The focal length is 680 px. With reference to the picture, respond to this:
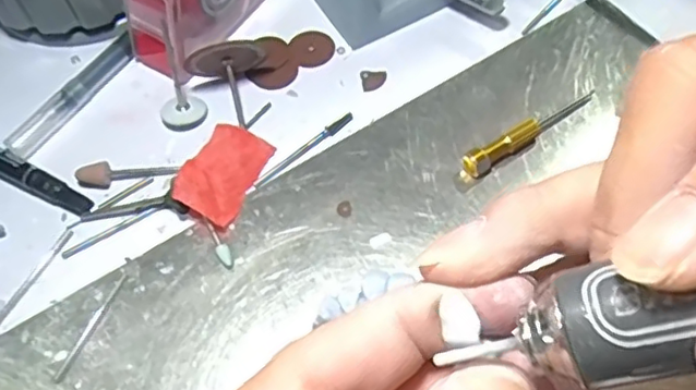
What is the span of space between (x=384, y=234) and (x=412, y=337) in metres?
0.122

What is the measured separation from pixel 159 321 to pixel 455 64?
0.160 metres

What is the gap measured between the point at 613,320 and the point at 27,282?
0.219 metres

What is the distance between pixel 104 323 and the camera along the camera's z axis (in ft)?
0.798

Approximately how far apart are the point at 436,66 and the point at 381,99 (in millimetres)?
30

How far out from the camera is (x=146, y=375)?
0.761 feet

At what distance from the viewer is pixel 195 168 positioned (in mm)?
259

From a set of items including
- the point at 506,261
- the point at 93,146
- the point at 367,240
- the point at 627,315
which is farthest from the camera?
the point at 93,146

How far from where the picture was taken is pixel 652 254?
100 millimetres

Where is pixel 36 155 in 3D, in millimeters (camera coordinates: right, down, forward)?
(-127, -16, 275)

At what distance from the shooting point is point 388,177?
26.5 cm

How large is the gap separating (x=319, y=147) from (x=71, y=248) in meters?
0.104

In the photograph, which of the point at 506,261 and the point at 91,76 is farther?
the point at 91,76

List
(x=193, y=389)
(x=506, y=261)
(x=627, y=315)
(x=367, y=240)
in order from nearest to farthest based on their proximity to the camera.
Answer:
(x=627, y=315) → (x=506, y=261) → (x=193, y=389) → (x=367, y=240)

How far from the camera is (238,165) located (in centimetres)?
26.8

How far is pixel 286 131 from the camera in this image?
0.921 feet

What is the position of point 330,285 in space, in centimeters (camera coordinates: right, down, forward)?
(-0.7, 3.3, 24.4)

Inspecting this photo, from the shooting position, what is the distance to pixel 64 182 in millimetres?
269

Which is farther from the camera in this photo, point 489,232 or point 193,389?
point 193,389

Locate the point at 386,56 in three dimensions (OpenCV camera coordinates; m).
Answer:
(0.017, -0.061, 0.298)

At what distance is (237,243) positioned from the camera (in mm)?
253

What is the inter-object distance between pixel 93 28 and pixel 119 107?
0.042 m

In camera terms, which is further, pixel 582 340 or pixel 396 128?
pixel 396 128
